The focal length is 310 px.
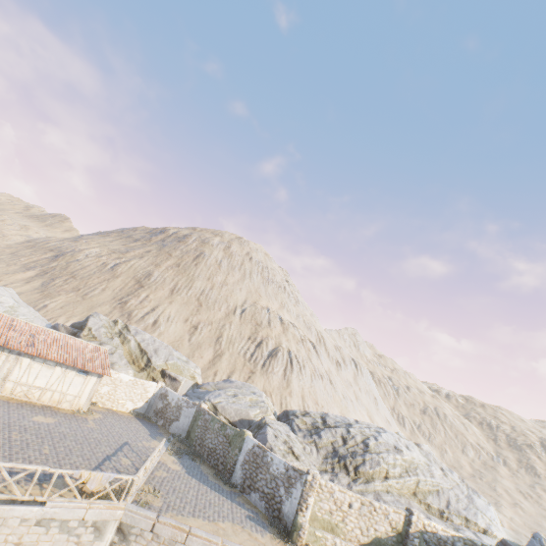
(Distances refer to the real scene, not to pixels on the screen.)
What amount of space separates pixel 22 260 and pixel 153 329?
1479 inches

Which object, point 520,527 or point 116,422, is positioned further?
point 520,527

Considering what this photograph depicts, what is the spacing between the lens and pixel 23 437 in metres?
15.1

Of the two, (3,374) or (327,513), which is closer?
(327,513)

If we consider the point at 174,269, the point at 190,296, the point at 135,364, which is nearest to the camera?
the point at 135,364

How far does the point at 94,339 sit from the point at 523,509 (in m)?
109

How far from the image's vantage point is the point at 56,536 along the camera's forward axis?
35.9 ft

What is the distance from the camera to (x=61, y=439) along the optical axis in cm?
1664

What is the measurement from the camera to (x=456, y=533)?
1735cm

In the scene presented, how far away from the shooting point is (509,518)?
245 feet

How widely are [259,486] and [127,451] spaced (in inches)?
329

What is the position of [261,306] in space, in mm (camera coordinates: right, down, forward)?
(-2892, 8495, 75519)

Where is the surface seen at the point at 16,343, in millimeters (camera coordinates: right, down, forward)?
(-16787, 4662, 19796)

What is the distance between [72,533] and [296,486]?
10703mm

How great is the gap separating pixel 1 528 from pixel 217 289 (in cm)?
6501

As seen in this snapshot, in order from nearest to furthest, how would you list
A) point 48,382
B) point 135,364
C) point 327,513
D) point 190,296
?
point 327,513 → point 48,382 → point 135,364 → point 190,296

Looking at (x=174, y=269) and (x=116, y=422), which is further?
(x=174, y=269)

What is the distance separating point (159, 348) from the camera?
113 feet

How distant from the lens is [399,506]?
20.2 meters

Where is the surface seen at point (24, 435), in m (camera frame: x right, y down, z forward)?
(-12.71, 8.35, 15.37)

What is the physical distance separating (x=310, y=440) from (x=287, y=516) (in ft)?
29.6

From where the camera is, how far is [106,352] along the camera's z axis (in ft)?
85.0

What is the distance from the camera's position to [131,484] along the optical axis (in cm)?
1477
